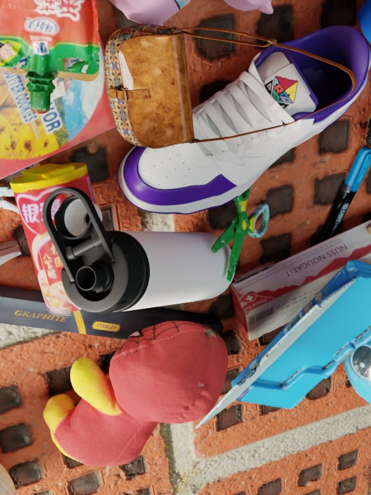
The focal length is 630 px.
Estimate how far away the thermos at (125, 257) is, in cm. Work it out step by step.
Opposite edges: (44, 219), (231, 283)
Real size parallel to the image plane ≈ 17.5 cm
Size in pixels = √((231 - 44)² + (283 - 219)²) = 198 px
Depth = focal length · real size / size in pixels = 630 · 17.5 / 198 = 55.7 cm
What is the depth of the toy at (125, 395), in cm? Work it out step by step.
Opposite edges: (50, 434), (227, 352)
Real size parallel to the image plane ≈ 20.1 cm
Size in pixels = √((227 - 50)² + (434 - 352)²) = 195 px
Depth = focal length · real size / size in pixels = 630 · 20.1 / 195 = 64.9 cm
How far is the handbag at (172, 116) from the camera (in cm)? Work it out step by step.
Opposite edges: (106, 86), (357, 86)
Real size parallel to the image plane ≈ 18.1 cm
Size in pixels = 357 - 106 = 251 px
Depth = focal length · real size / size in pixels = 630 · 18.1 / 251 = 45.4 cm
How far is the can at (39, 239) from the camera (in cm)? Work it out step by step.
Opposite edges: (35, 166), (77, 309)
Real size parallel to the image plane ≈ 13.1 cm
Size in pixels = √((77 - 35)² + (309 - 166)²) = 149 px
Depth = focal length · real size / size in pixels = 630 · 13.1 / 149 = 55.4 cm
